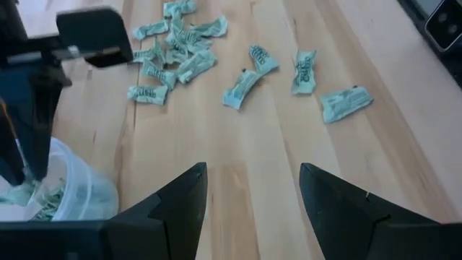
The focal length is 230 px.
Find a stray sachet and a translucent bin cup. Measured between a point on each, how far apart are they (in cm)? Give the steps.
Stray sachet: at (342, 102), depth ≈ 24.6 cm
Translucent bin cup: at (90, 198), depth ≈ 19.7 cm
Gap in the image plane ≈ 25.2 cm
Depth gap = 24.6 - 19.7 = 4.9 cm
Straight-line distance = √(gap in the image plane² + depth gap²) = √(25.2² + 4.9²) = 25.7 cm
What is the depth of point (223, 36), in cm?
33.3
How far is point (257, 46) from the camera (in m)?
0.296
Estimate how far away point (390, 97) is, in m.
0.247
